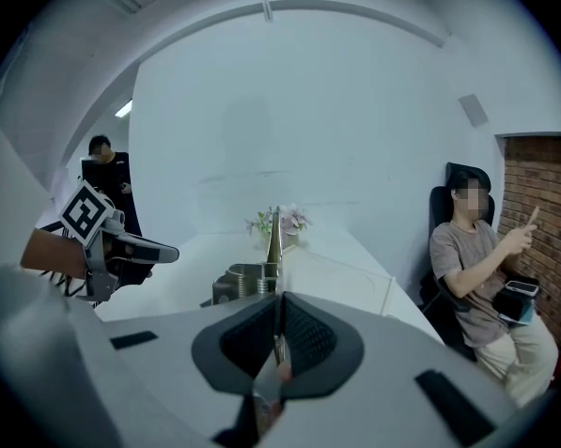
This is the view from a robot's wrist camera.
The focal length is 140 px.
Q: Under 400 millimeters from the camera, the point at (391, 223)?
A: Nope
Q: Under 860 millimeters from the camera, the point at (320, 122)?
A: Yep
Q: Under 500 millimeters from the camera, the point at (335, 281)?
A: Yep
Q: Under 300 millimeters from the camera, the point at (335, 215)?
A: Nope
